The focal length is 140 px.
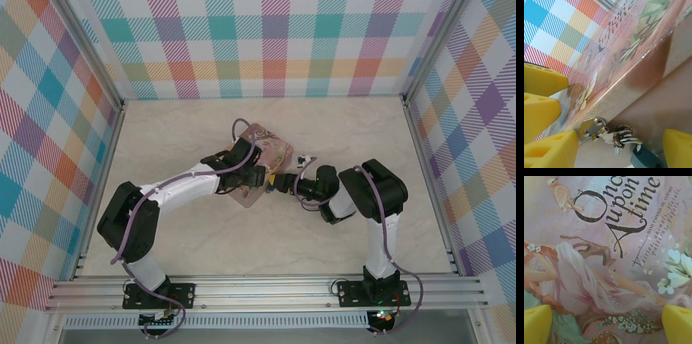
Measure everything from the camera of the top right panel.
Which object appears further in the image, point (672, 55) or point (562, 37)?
point (562, 37)

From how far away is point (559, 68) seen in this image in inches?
26.69

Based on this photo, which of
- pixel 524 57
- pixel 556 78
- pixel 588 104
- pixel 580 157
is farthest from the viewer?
pixel 524 57

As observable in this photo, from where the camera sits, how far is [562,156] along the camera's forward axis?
0.073 m

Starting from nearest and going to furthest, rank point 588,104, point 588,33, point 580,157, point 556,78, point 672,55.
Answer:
point 672,55 < point 588,104 < point 580,157 < point 556,78 < point 588,33

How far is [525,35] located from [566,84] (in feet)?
1.840

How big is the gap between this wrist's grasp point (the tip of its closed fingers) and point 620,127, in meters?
0.007

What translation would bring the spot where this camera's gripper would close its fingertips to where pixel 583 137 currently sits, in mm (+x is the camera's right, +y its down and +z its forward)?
(-24, 1, 2)

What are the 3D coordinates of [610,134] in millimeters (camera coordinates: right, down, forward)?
(2, 33, 90)

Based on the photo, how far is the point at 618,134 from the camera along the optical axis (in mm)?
90

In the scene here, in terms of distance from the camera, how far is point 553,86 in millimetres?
188

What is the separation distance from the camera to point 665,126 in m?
0.094

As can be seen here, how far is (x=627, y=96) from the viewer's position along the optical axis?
0.237 feet

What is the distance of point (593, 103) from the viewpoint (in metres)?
0.078

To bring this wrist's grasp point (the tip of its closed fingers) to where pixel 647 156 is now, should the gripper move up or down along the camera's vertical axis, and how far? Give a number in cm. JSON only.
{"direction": "down", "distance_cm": 1.7}

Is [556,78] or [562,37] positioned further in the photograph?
[562,37]

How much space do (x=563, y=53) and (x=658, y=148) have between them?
65.3 centimetres

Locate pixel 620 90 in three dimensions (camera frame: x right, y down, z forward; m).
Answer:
(0.006, 0.003, 0.070)

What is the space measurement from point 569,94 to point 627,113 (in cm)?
9.1

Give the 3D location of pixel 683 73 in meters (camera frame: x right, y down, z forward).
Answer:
(0.039, -0.005, 0.068)

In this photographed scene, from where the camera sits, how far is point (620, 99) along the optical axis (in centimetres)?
7.4

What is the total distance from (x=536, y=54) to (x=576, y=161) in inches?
24.67

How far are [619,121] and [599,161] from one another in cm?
6.2

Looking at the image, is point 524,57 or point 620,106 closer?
point 620,106

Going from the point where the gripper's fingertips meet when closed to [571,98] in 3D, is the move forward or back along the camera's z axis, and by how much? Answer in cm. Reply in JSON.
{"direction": "forward", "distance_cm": 4.3}

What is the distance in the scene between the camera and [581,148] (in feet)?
0.351

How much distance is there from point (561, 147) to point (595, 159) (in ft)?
0.205
